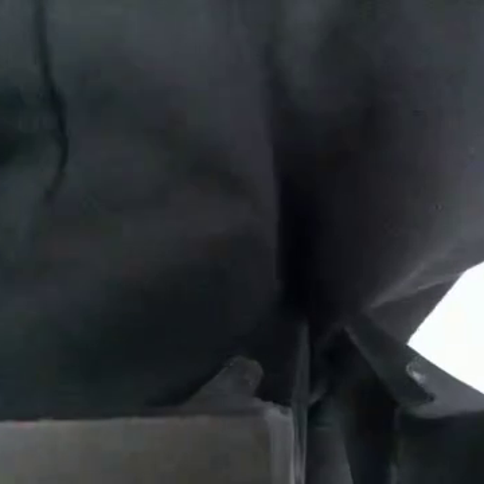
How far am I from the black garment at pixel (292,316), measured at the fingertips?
approx 1.3 centimeters
